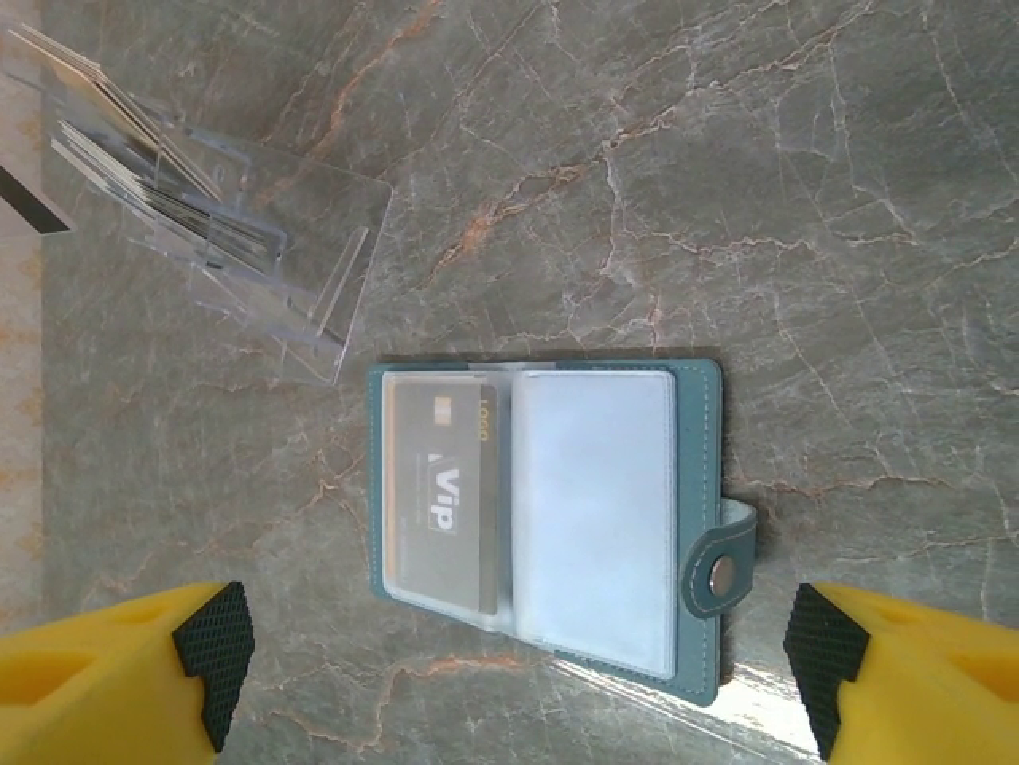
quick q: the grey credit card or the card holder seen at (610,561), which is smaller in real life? the grey credit card
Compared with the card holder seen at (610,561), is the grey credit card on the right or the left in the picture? left
